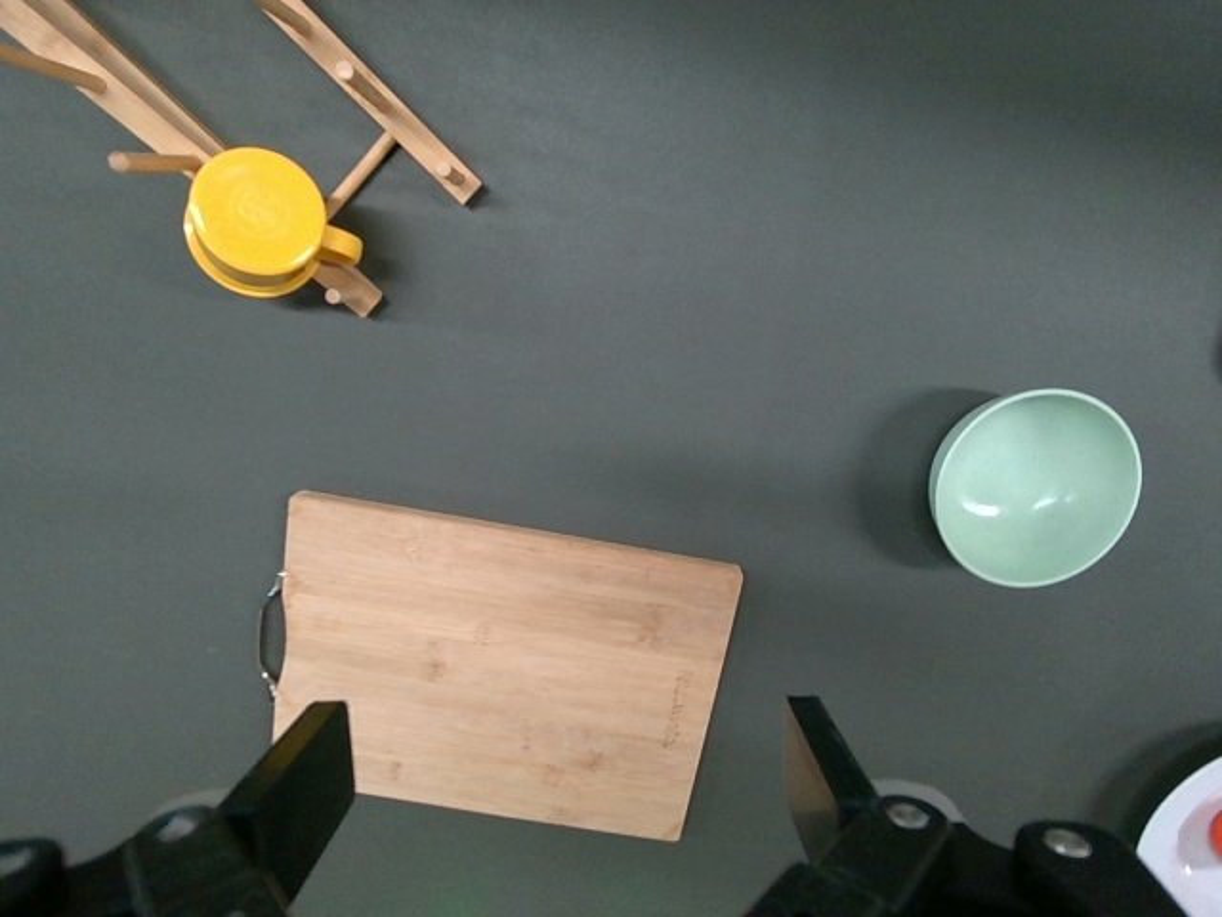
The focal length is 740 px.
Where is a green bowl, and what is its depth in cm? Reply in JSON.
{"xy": [1037, 472], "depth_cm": 52.2}
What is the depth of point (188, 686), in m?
0.576
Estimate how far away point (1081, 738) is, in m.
0.588
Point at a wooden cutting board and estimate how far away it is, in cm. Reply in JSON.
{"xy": [524, 673], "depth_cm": 55.9}
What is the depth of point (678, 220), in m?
0.492
